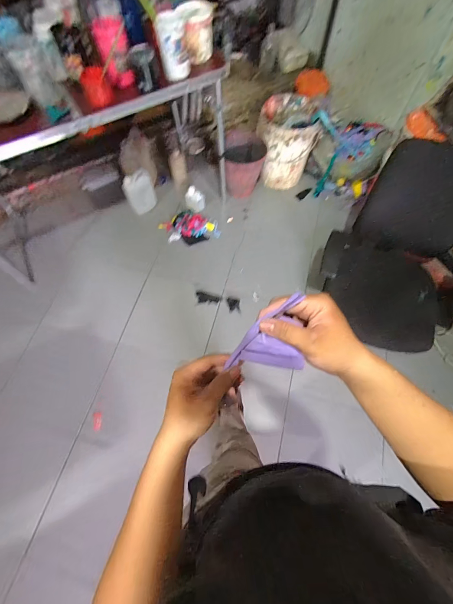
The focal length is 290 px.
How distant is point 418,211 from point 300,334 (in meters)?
1.421

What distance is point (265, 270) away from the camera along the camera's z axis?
1522mm

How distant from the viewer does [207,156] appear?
1875 mm

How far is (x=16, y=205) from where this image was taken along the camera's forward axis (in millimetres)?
1519

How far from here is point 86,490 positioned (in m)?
1.076

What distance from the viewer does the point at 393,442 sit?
28.9 cm

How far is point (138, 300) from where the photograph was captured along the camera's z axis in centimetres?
140.8

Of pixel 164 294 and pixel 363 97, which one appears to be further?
pixel 363 97

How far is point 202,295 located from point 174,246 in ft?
1.066

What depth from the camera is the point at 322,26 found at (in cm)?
179.7

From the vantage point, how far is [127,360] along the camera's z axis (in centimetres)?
128.4

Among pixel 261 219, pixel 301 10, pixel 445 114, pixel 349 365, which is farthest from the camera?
pixel 301 10

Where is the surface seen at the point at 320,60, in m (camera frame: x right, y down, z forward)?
(0.624, -1.608, 1.921)

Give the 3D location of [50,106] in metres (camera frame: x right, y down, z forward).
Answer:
(-0.570, -0.635, 0.940)

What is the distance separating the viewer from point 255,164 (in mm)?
1499

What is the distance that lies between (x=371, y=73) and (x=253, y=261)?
1.224m

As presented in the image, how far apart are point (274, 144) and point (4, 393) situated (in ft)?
5.381

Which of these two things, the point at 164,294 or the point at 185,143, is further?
the point at 185,143

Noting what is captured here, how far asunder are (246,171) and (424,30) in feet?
3.282

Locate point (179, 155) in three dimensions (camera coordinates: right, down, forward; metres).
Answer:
(-0.246, -0.773, 1.515)

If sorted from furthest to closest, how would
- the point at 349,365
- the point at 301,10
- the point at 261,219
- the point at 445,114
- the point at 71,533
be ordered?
1. the point at 301,10
2. the point at 261,219
3. the point at 445,114
4. the point at 71,533
5. the point at 349,365

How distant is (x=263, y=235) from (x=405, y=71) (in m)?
1.070

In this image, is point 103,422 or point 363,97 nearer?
point 103,422
